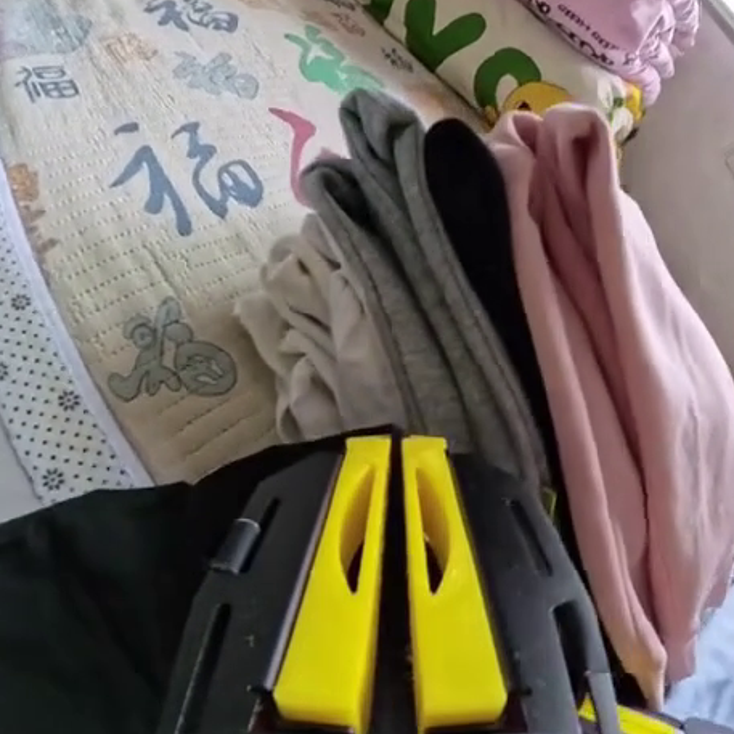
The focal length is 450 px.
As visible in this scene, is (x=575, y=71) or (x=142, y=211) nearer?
(x=142, y=211)

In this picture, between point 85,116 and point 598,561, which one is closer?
point 598,561

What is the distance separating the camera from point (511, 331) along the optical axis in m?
0.205

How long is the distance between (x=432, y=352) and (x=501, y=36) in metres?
0.660

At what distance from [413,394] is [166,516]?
136 millimetres

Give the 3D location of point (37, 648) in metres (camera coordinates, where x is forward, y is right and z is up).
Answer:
(0.143, -0.151, -0.118)

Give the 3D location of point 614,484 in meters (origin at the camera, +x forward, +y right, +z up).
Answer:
(0.203, 0.127, -0.057)

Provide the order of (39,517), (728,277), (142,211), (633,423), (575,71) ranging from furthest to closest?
1. (728,277)
2. (575,71)
3. (142,211)
4. (633,423)
5. (39,517)

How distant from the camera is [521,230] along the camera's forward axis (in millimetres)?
196

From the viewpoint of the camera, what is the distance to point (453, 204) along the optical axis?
19.9 centimetres

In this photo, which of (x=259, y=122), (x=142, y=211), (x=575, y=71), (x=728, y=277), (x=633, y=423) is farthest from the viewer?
(x=728, y=277)

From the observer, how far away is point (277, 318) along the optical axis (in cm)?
25.2

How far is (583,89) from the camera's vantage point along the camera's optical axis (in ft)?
1.893

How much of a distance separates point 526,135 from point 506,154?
3.0 centimetres

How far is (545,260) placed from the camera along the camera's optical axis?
0.642ft

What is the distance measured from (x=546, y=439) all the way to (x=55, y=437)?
0.240m

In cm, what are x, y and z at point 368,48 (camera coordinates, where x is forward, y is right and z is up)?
(57.0, -0.4, 46.1)

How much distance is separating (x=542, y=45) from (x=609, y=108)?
152 mm

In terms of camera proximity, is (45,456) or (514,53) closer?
(45,456)

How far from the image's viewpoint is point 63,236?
0.229m

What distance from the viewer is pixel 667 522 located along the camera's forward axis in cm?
20.2

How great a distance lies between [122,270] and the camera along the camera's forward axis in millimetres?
242

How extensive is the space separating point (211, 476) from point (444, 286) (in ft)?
0.483
